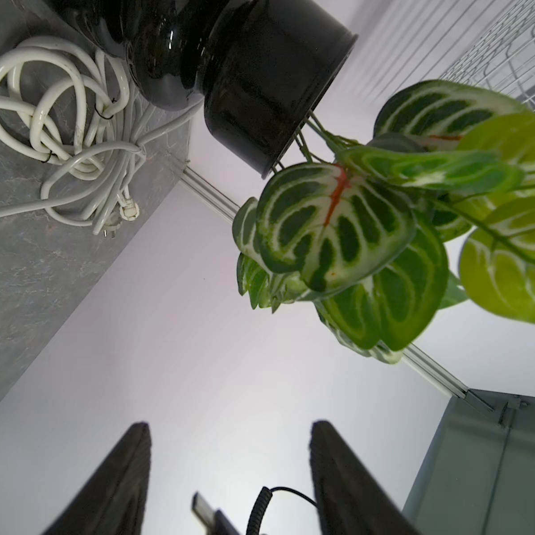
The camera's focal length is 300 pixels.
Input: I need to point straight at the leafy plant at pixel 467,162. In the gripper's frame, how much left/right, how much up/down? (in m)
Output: 0.066 m right, 0.074 m up.
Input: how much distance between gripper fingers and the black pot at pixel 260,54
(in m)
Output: 0.162 m.
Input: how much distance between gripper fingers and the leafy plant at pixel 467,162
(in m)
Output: 0.102 m.
